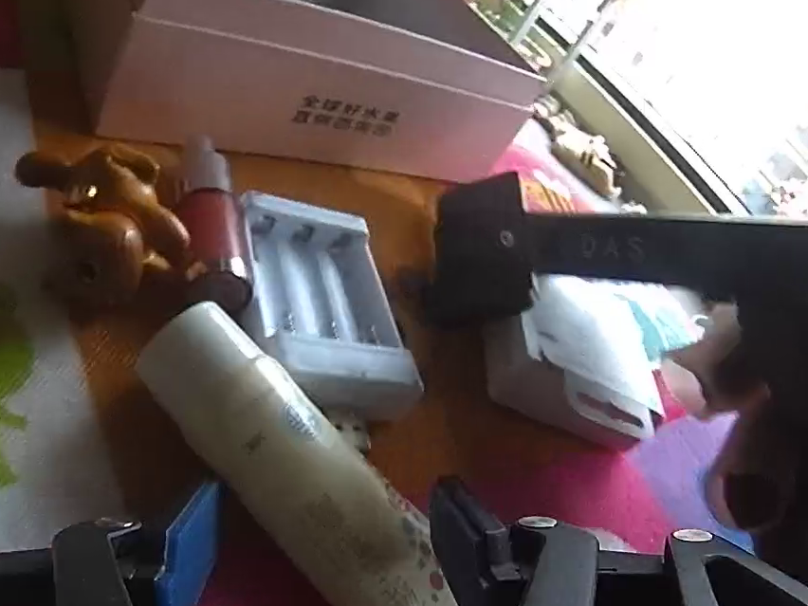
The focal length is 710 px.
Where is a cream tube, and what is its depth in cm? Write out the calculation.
Position in the image: (360, 543)
Endpoints: (283, 549), (371, 466)
Apparent size = √((371 - 283)² + (549 - 466)²) = 121 px
Real size ≈ 2.6 cm
Distance = focal length × real size / apparent size = 710 × 2.6 / 121 = 15.3 cm
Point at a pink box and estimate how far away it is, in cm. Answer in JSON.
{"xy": [176, 55], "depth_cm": 22.4}
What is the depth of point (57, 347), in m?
0.17
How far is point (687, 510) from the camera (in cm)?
24.7
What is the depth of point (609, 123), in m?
2.08
